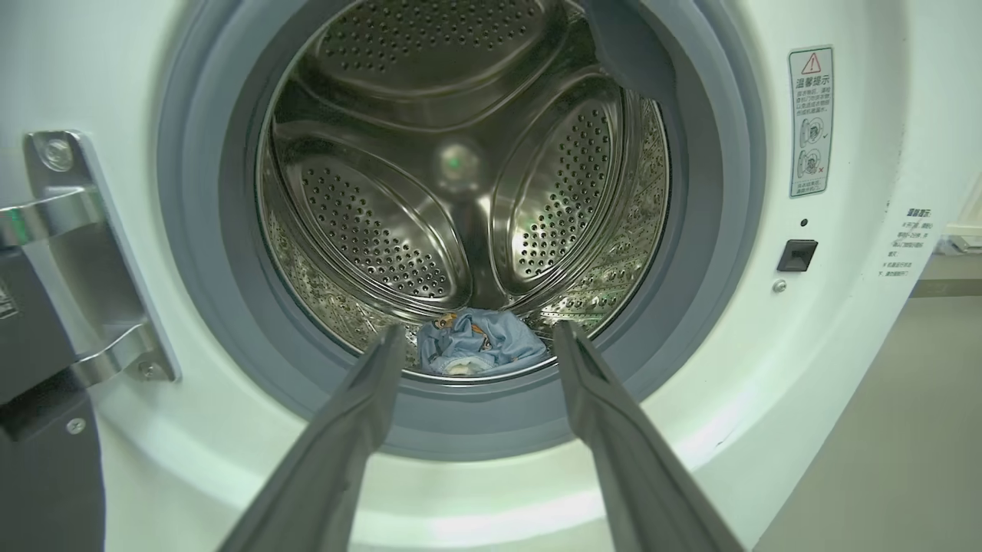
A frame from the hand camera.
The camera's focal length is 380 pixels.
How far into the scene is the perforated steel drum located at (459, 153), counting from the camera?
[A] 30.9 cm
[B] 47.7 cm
[B] 47.7 cm
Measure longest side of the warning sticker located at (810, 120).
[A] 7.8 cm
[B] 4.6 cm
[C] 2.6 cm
[A] 7.8 cm
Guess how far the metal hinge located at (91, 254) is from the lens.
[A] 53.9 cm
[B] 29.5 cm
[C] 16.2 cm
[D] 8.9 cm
[C] 16.2 cm
